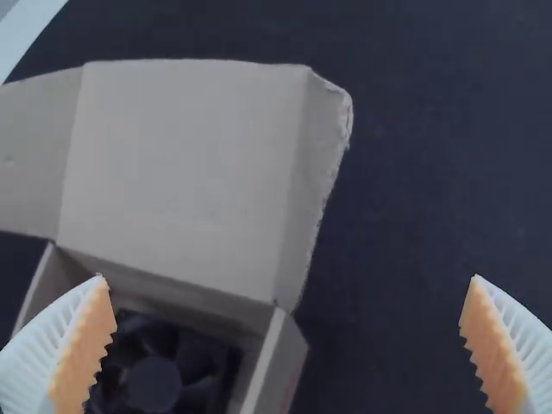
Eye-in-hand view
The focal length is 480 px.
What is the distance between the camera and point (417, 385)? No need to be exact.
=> 294 mm.
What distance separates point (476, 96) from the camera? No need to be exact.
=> 412 mm.
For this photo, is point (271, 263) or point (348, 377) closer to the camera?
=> Point (271, 263).
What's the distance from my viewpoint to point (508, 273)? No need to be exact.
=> 319 mm.
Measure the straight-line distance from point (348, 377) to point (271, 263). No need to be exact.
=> 112 mm.
